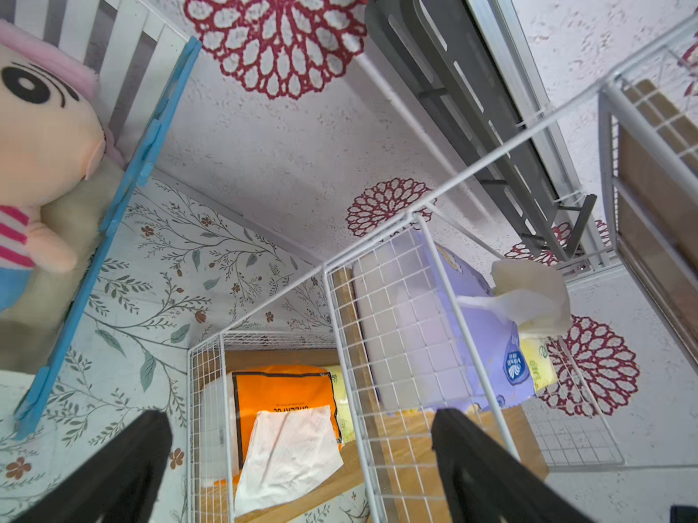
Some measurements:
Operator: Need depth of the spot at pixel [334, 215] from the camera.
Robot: 55.6 cm.
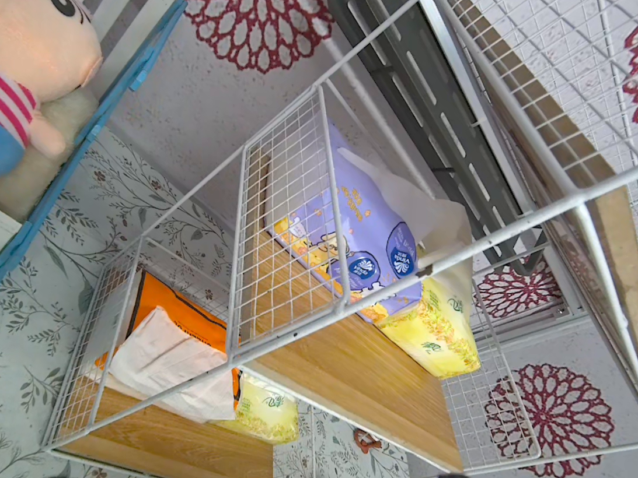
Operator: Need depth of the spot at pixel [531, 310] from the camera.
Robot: 91.3 cm.
